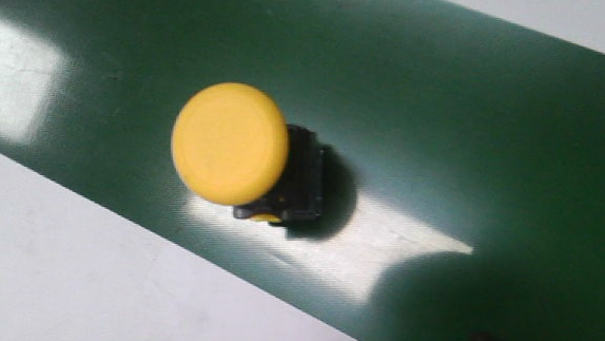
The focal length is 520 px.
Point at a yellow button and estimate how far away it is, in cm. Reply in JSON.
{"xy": [229, 134], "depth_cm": 15.4}
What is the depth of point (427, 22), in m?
0.226
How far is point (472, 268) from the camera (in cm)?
21.6
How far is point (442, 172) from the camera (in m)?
0.221
